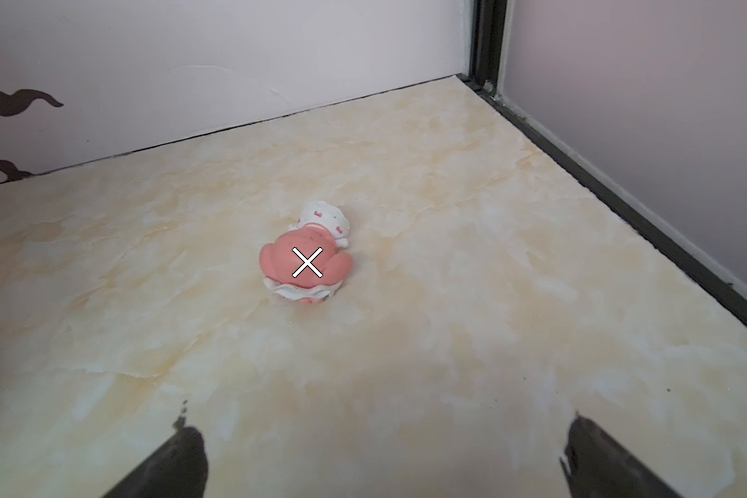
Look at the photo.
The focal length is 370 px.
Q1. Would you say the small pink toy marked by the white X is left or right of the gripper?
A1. left

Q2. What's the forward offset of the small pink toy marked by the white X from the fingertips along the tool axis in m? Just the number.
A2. 0.135

